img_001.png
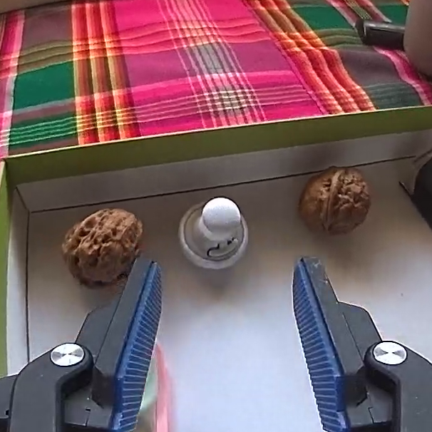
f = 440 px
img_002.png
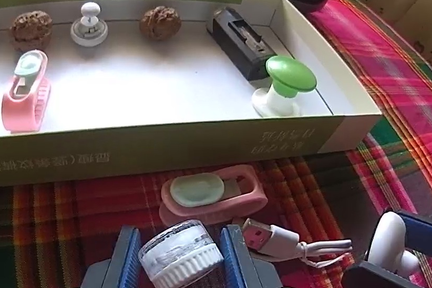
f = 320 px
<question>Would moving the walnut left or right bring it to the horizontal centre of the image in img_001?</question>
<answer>left</answer>
